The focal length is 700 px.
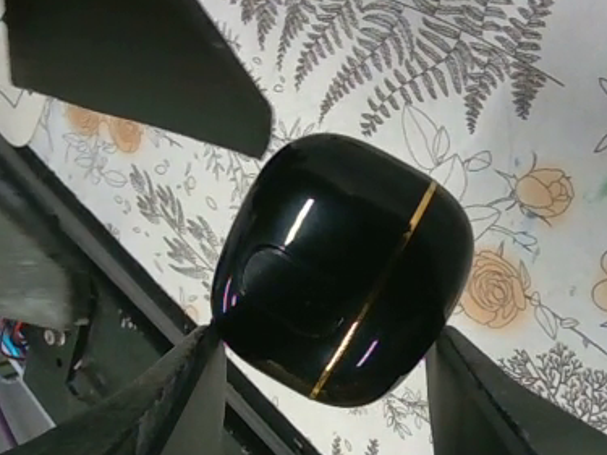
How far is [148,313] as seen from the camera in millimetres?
382

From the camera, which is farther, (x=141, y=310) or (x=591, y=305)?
(x=141, y=310)

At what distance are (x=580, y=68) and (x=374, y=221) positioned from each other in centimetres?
12.6

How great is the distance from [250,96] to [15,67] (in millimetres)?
69

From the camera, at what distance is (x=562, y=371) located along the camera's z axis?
22.8 cm

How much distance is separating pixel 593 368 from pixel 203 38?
15.8cm

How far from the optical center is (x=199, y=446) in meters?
0.113

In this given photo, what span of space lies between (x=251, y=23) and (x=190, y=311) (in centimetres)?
14.5

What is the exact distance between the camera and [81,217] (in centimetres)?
41.2

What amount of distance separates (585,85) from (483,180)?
1.79 inches

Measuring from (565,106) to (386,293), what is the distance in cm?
12.4

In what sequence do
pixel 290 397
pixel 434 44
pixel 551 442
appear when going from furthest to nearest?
pixel 290 397 > pixel 434 44 > pixel 551 442

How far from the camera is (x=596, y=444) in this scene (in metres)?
0.081

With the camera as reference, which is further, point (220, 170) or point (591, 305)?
point (220, 170)

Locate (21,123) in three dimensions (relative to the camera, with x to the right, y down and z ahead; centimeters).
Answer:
(-17.1, -6.3, 43.5)

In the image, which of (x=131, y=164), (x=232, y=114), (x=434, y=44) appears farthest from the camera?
(x=131, y=164)

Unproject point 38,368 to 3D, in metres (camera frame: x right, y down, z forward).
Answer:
(-0.176, 0.094, 0.469)

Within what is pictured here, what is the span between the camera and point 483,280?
0.243m

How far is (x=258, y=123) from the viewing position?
168mm

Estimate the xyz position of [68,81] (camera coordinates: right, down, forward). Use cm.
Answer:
(-6.0, -3.7, 18.4)

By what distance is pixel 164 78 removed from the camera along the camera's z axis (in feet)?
0.564

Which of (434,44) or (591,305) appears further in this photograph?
(434,44)

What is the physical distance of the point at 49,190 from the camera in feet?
1.413
